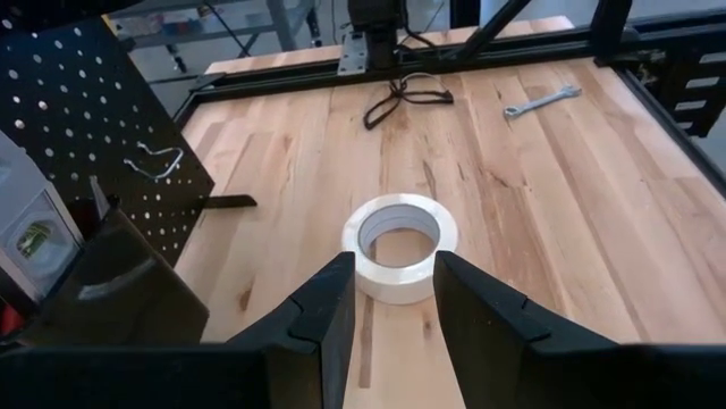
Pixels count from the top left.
which farther point x=271, y=295 or point x=216, y=41:
Point x=216, y=41.
point x=351, y=46 or point x=390, y=236 in front:
Point x=390, y=236.
extra camera distance point x=478, y=178 compared to point x=424, y=205:
67 millimetres.
measured depth of point x=31, y=306:
174 millimetres.
